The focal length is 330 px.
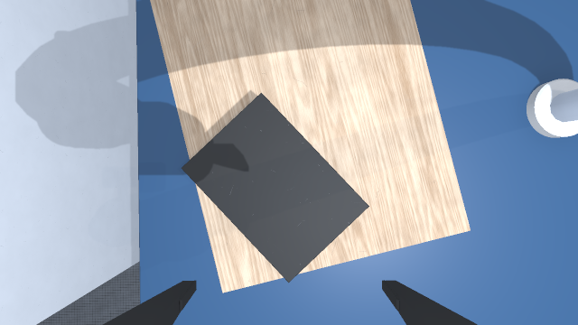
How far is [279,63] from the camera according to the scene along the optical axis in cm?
52.9

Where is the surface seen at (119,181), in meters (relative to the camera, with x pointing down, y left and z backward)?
(0.060, 0.525, -1.020)

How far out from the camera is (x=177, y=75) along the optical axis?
0.530 m

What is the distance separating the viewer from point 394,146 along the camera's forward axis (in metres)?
0.526

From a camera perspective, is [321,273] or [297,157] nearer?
[297,157]

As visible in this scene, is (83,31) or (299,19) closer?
(299,19)

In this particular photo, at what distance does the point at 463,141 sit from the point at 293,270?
33.6cm

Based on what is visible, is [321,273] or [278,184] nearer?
[278,184]

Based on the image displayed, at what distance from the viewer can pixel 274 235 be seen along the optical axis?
45.7 centimetres

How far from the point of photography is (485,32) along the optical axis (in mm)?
528

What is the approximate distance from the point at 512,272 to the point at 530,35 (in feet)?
1.243

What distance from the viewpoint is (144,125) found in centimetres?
53.0

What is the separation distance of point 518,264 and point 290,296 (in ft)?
1.201

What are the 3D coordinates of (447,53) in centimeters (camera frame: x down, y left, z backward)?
(-17.5, -25.4, -52.8)

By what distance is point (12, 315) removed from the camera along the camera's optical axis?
62.1 cm

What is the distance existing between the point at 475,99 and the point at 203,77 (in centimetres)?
43.7

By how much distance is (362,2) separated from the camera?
530 mm

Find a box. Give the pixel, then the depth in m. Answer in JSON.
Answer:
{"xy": [275, 187], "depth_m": 0.458}
